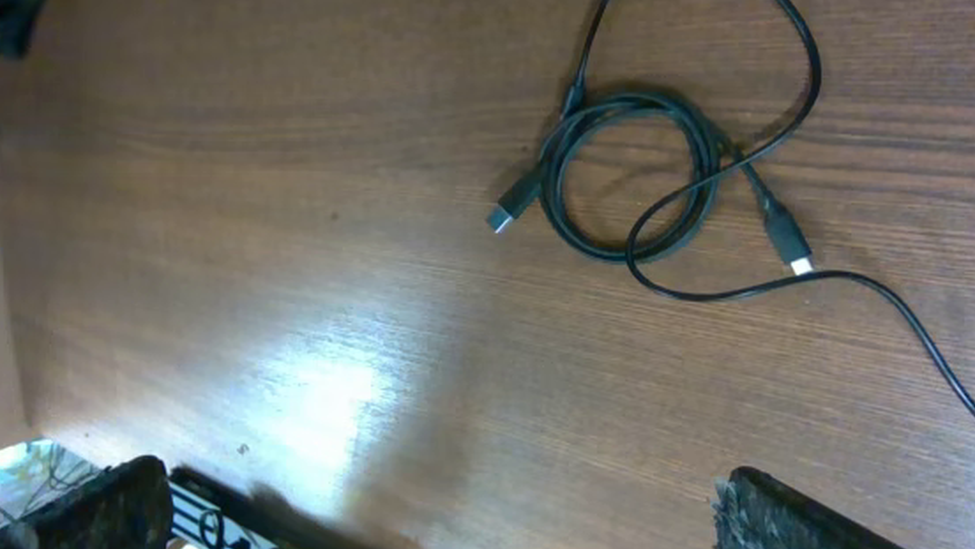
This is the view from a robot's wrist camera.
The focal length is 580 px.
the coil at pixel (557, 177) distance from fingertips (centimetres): 24.8
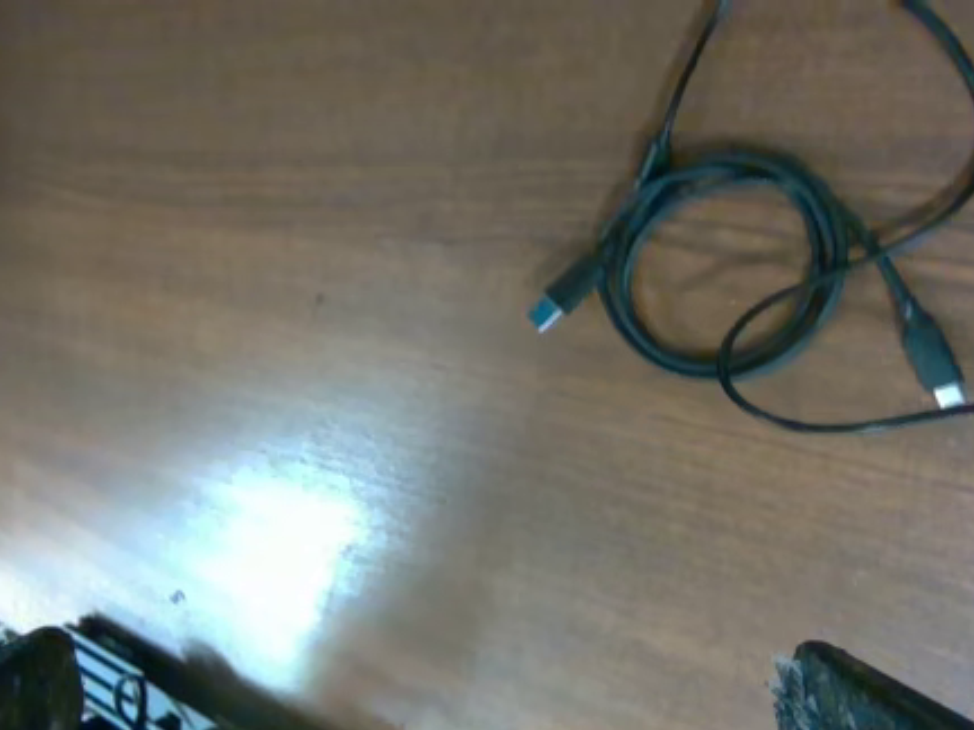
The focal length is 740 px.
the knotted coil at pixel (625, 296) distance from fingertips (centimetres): 24.4
